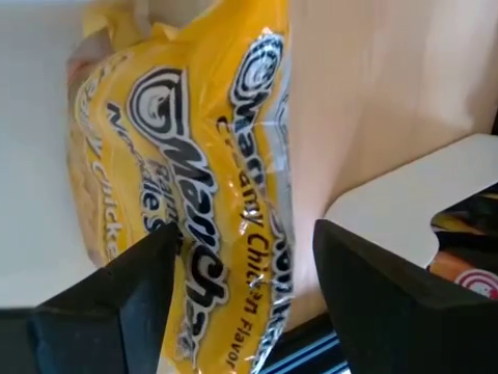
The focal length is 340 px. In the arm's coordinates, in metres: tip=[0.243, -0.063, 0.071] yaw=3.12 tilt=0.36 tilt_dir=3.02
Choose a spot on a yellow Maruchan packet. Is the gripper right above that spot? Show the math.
Yellow Maruchan packet: at (180, 92)
Going straight down, the gripper lands at: (241, 245)
Gap right in the picture ≈ -0.018 m
Gap up in the picture ≈ 0.049 m
Picture right, in the arm's axes = (cos(yaw), sin(yaw)) = (cos(3.12), sin(3.12)) = (-1.000, 0.022)
Picture up, in the arm's axes = (-sin(yaw), cos(yaw)) = (-0.022, -1.000)
Move = gap right × picture right + gap up × picture up = -0.018 × (-1.000, 0.022) + 0.049 × (-0.022, -1.000) = (0.017, -0.049) m
Goal = tip + move = (0.243, -0.063) + (0.017, -0.049) = (0.260, -0.112) m
Length of the move = √(0.017² + (-0.049)²) = 0.052 m
Lined up (within 0.02 m)? 0.052 ≥ 0.02, so no
